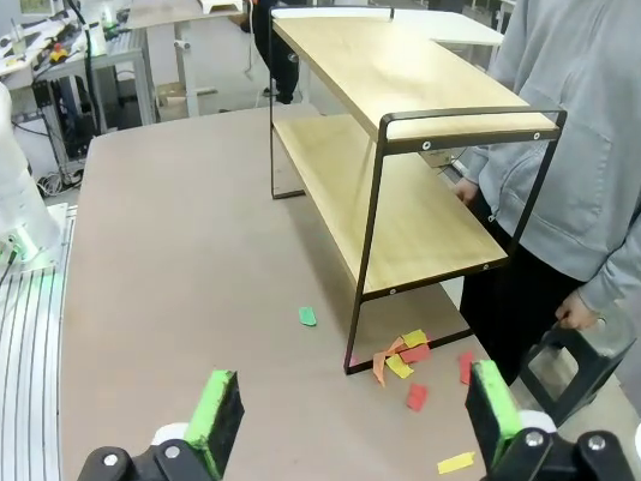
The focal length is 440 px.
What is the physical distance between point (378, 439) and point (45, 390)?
0.597 m

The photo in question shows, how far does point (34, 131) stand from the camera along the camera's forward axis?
2.057m

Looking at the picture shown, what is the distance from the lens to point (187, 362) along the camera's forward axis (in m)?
0.562

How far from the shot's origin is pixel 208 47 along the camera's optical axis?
351.7cm

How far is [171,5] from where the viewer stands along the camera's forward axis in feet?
6.648

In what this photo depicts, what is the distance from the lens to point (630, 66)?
0.421 metres

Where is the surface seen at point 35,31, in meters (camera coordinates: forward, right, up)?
(2.184, -1.837, 1.362)

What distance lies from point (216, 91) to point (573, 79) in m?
2.626

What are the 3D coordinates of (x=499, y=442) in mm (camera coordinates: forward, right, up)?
(100, 47, -53)

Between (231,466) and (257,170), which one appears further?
(257,170)

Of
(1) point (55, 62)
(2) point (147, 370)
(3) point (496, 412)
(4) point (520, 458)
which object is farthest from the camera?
(1) point (55, 62)

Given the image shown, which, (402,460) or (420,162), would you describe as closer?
(402,460)

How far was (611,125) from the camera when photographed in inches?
18.74

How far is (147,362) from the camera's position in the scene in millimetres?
560

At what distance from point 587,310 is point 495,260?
0.296m

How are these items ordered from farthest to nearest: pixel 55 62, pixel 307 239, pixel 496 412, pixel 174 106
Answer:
pixel 174 106 → pixel 55 62 → pixel 307 239 → pixel 496 412

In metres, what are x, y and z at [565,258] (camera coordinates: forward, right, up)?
(0.611, 0.383, -0.027)

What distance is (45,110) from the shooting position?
1908 millimetres

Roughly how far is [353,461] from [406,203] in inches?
12.39

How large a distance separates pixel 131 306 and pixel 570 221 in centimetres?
68.0

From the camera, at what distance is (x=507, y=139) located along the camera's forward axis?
0.333 metres

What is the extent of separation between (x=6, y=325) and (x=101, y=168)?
41.9 cm

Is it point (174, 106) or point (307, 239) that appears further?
point (174, 106)
